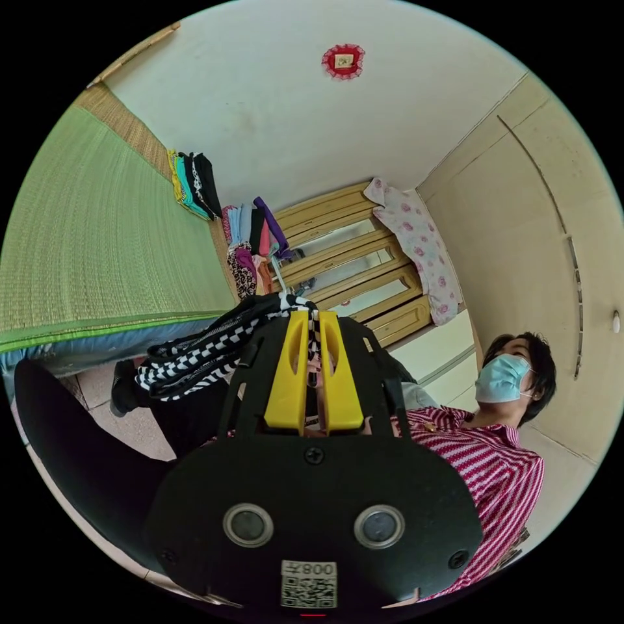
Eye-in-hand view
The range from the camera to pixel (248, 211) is 144 cm.
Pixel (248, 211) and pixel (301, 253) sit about 80 cm from each other.
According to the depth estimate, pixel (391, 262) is 206 cm from the camera.
